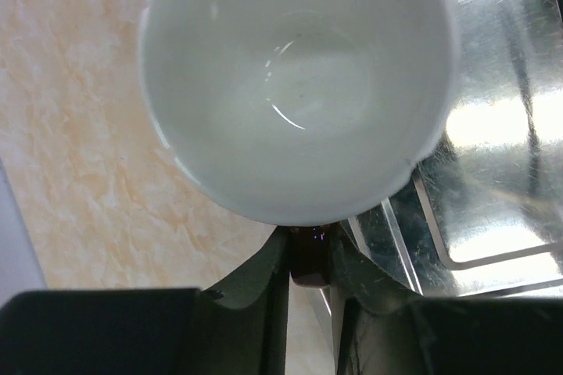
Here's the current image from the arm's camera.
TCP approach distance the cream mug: 54 millimeters
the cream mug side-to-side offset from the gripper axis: Left 5 millimeters
